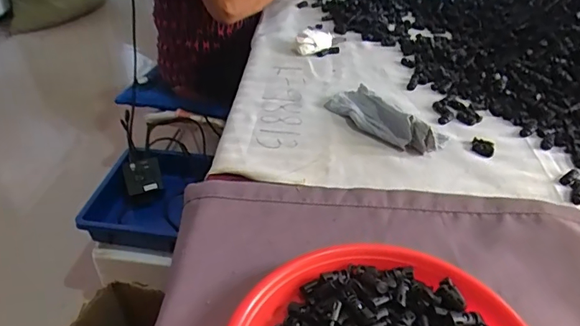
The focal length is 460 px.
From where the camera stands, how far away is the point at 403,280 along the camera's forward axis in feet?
1.41

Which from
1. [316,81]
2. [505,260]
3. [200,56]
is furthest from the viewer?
[200,56]

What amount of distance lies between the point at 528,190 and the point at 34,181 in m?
1.71

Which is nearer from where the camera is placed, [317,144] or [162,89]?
[317,144]

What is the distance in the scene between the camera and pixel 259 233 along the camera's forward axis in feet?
1.62

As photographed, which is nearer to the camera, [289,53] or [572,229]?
[572,229]

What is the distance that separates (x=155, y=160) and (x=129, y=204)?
107 millimetres

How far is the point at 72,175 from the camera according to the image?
1734 mm

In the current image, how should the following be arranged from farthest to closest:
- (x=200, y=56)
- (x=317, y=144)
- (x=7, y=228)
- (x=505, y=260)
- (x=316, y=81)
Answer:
(x=7, y=228)
(x=200, y=56)
(x=316, y=81)
(x=317, y=144)
(x=505, y=260)

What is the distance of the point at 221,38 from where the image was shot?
41.04 inches

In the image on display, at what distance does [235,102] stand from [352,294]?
402 millimetres

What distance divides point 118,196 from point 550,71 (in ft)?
2.78

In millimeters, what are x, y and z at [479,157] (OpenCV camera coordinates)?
(250, -8, 612)

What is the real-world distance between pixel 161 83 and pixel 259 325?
33.56 inches

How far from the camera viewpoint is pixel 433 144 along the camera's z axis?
0.60 m

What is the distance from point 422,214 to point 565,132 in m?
0.28

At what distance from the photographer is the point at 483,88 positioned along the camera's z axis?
72.6 cm

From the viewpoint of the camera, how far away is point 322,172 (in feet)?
1.93

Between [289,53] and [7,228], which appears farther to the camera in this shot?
[7,228]

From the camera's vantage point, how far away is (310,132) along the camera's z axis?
2.161 feet

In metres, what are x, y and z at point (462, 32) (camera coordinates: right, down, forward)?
(0.330, -0.252, 0.892)

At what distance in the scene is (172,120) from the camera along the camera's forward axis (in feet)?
3.63

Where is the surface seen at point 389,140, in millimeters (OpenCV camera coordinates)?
(133, -30, 621)
